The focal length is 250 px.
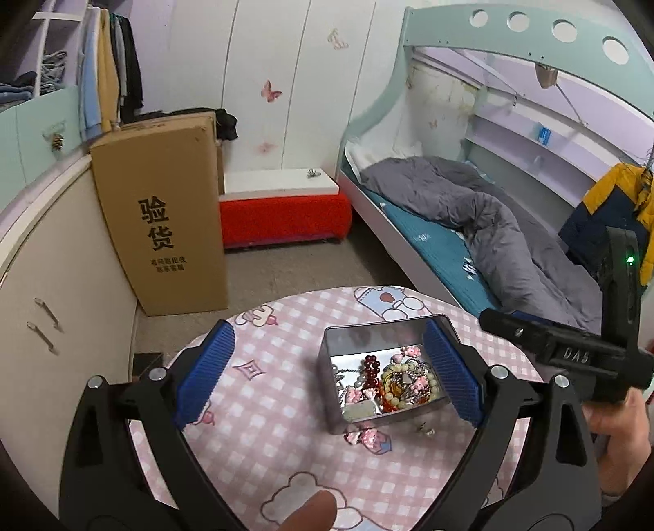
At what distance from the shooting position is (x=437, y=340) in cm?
10.1

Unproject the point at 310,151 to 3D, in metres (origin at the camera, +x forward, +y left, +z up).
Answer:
(1.509, 0.117, 0.636)

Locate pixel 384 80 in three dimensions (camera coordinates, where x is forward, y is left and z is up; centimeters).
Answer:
(132.4, -35.6, 110.3)

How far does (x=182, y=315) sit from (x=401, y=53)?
1.952m

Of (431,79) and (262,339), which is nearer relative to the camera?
(262,339)

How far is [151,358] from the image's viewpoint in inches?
31.88

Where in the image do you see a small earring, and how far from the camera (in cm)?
(425, 429), 20.9 cm

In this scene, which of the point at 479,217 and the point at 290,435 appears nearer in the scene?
the point at 290,435

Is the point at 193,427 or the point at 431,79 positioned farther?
the point at 431,79

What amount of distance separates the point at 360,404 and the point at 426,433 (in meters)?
0.085

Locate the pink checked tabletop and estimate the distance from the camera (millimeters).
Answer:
(254, 413), 206 millimeters

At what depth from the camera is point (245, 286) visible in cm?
123.5

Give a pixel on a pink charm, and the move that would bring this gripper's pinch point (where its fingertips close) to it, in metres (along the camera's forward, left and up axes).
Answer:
[370, 438], offset (0.065, -0.041, -0.148)

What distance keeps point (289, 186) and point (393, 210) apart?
562mm

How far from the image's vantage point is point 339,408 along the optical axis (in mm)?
171

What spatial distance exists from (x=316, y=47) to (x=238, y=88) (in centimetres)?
49.9

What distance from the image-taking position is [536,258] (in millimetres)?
905

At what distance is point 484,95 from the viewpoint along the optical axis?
4.960 ft

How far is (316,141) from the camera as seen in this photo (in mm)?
1479

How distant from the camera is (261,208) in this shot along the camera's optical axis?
4.082 feet

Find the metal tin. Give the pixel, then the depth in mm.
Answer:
(333, 392), 189 mm
